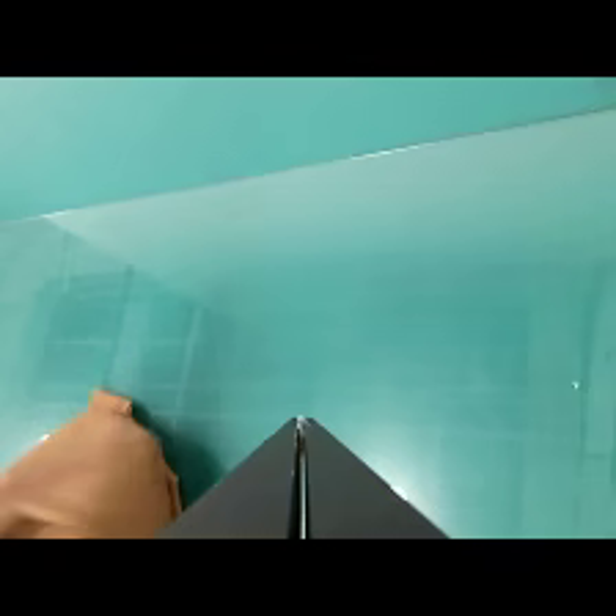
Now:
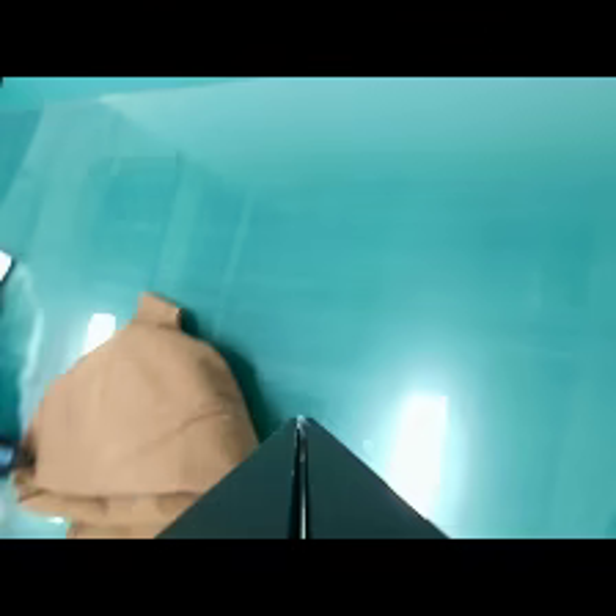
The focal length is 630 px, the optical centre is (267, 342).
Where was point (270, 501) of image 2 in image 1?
on the gripper
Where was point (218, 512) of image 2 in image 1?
on the gripper
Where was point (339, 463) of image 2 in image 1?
on the gripper
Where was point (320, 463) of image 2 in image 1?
on the gripper
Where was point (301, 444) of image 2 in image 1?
on the gripper
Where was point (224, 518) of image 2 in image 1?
on the gripper
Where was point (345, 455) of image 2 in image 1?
on the gripper
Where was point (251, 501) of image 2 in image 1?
on the gripper
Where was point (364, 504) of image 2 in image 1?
on the gripper
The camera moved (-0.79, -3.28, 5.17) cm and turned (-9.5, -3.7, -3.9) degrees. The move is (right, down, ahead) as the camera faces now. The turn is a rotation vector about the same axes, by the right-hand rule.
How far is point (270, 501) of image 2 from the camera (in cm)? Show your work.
Same point in image 1: it moves with the camera, so can't triangulate
Estimated depth ≈ 11.7 cm
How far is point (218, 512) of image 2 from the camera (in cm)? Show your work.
Same point in image 1: it moves with the camera, so can't triangulate
Estimated depth ≈ 11.2 cm
